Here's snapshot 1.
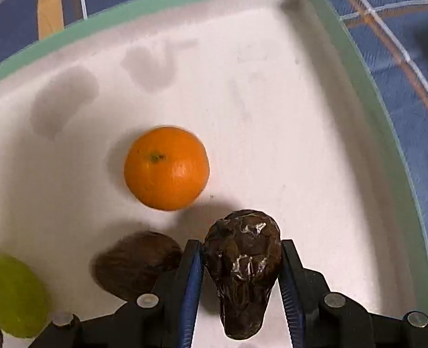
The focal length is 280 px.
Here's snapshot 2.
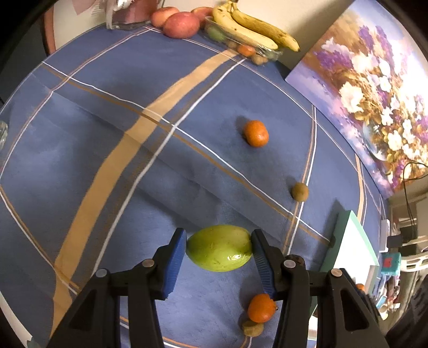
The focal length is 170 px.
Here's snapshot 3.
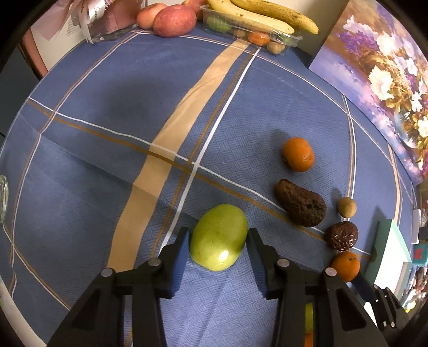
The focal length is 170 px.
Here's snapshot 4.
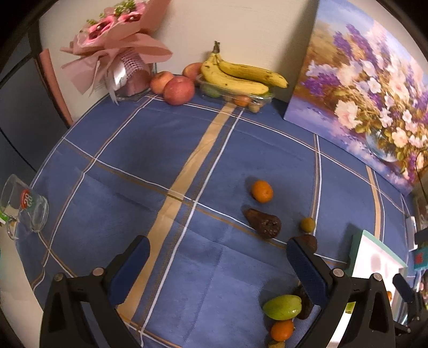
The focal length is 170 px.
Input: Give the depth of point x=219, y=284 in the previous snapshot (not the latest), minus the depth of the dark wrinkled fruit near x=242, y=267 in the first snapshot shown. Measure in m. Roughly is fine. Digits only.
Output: 0.03
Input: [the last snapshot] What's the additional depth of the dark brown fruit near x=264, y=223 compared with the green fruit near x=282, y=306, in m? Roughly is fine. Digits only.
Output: 0.06
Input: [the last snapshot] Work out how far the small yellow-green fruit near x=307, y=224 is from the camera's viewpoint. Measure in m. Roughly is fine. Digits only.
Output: 0.22
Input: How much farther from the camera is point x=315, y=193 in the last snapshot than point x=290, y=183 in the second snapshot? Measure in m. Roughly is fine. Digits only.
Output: 0.05
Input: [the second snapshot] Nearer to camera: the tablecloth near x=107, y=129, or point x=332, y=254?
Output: tablecloth near x=107, y=129
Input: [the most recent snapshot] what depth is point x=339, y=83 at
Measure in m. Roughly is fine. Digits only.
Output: 0.23
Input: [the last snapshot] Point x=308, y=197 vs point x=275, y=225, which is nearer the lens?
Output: point x=275, y=225
